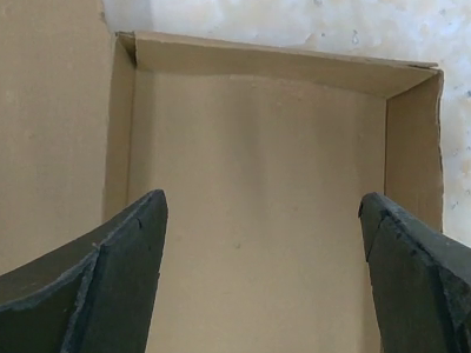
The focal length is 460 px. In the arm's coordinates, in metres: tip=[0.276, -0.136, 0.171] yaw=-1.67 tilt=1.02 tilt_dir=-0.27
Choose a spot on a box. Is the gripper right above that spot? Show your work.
Box: pixel (33, 120)
Where the gripper would land: (212, 204)
Gap right in the image ≈ -0.102 m
Gap up in the image ≈ 0.046 m
Image right, in the arm's axes = (cos(yaw), sin(yaw)) = (cos(-1.67), sin(-1.67)) = (-0.099, -0.995)
Image up, in the arm's axes = (-sin(yaw), cos(yaw)) = (0.995, -0.099)
Move = gap right × image right + gap up × image up = -0.102 × (-0.099, -0.995) + 0.046 × (0.995, -0.099) = (0.056, 0.097) m
New position = tip + move = (0.276, -0.136) + (0.056, 0.097) = (0.332, -0.039) m
Distance to move = √(0.056² + 0.097²) = 0.112 m
Lined up (within 0.02 m)? 0.112 ≥ 0.02, so no
